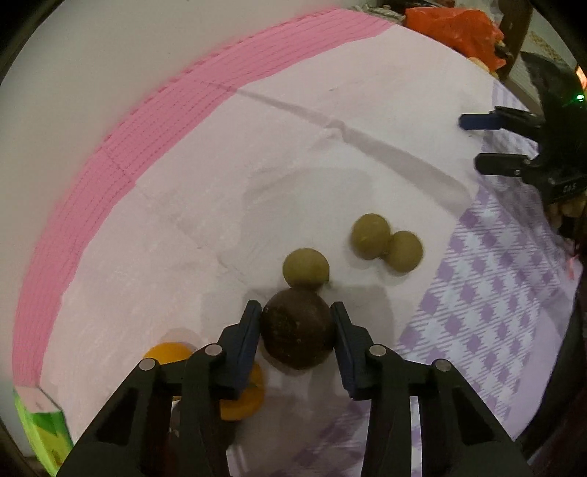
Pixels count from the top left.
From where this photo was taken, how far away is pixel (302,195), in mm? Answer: 146mm
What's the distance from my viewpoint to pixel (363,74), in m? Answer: 0.195m
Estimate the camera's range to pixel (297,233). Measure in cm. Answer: 13.8cm
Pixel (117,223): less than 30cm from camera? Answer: Yes
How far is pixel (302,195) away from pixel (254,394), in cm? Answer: 12.1cm
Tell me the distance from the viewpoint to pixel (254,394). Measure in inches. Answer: 3.6in
